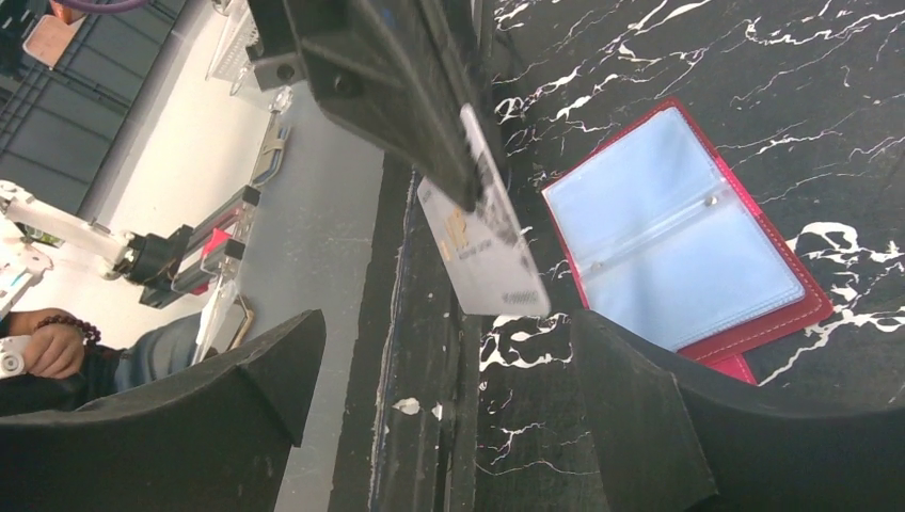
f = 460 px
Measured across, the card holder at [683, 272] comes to ten centimetres.
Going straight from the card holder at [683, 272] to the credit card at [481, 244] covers sixteen centimetres.
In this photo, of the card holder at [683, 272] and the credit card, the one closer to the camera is the credit card.
